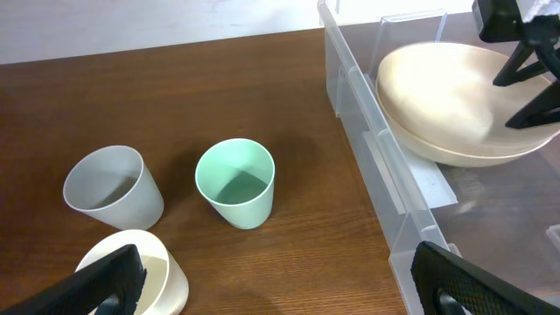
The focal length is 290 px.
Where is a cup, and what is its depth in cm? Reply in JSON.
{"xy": [109, 191], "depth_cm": 32.8}
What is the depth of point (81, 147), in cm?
41.7
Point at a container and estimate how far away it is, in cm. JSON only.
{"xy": [494, 227], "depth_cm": 30.5}
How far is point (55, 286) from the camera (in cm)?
6.6
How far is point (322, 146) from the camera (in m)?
0.39
